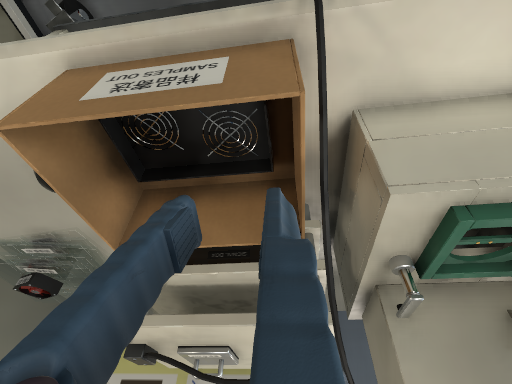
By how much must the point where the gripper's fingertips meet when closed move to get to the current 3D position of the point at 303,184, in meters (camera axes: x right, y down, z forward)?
(0.038, -0.021, 0.063)

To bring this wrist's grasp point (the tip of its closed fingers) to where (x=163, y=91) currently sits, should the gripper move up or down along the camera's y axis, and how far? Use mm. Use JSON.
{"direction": "up", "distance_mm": 99}

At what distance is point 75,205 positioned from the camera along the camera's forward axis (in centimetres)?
29.5

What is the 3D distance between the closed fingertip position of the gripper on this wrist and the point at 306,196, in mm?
263

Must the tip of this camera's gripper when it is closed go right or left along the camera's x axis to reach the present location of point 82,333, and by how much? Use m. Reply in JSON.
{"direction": "left", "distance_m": 0.068}

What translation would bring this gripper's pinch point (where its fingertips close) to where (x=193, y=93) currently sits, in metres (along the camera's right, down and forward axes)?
(-0.059, -0.093, 0.017)

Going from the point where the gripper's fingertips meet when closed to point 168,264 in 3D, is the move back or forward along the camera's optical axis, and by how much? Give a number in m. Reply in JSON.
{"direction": "back", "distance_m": 0.040}

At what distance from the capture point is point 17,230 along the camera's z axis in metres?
0.54

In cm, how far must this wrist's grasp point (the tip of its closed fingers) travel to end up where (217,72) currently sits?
13.4

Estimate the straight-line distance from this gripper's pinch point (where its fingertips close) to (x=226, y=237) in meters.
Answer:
0.17

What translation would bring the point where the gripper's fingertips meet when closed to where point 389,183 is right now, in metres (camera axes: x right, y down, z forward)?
(0.111, -0.021, 0.042)

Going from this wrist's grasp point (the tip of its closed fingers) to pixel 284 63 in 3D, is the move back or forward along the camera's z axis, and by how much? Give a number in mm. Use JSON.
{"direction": "forward", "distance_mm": 35}

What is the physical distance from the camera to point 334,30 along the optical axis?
0.869 feet

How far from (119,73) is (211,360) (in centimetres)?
42.5

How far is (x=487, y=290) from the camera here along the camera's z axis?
32.9 cm

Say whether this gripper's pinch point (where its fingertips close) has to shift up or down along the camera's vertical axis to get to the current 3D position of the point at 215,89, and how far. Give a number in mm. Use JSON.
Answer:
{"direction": "up", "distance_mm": 96}

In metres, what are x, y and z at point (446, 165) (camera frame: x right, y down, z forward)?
(0.176, -0.024, 0.241)

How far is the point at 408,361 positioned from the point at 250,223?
9.40 inches

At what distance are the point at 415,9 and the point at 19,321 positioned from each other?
48.45 inches

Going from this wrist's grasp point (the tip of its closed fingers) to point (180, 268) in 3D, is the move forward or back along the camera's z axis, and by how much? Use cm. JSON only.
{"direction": "back", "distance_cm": 3.5}
